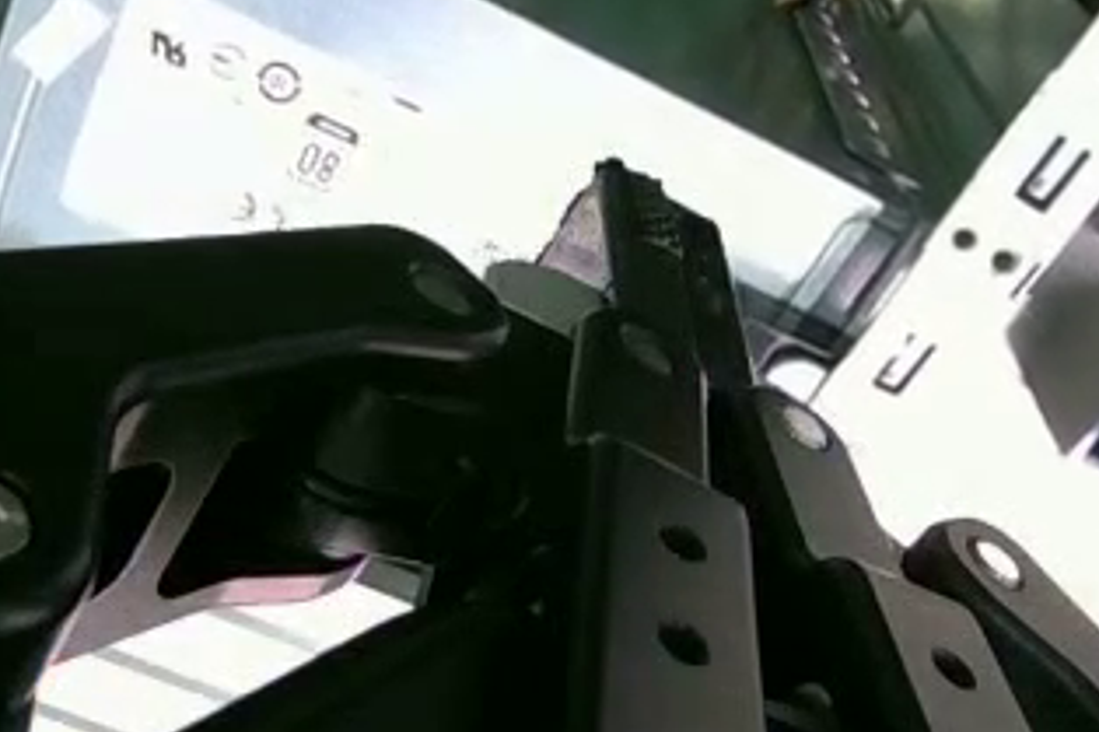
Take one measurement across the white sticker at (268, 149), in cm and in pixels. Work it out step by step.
Actual size ≈ 4.8 cm
Opposite edges: (94, 87), (388, 192)
Size in pixels = √((388 − 94)² + (192 − 87)²) = 312 px
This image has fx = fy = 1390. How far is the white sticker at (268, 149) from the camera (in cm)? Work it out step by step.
Distance from the camera = focal length × actual size / size in pixels = 1390 × 4.8 / 312 = 21.4 cm
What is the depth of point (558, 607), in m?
0.088
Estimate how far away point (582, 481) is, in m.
0.097
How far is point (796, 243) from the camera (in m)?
0.221
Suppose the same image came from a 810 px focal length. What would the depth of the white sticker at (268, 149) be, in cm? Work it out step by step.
Distance from the camera = focal length × actual size / size in pixels = 810 × 4.8 / 312 = 12.5 cm
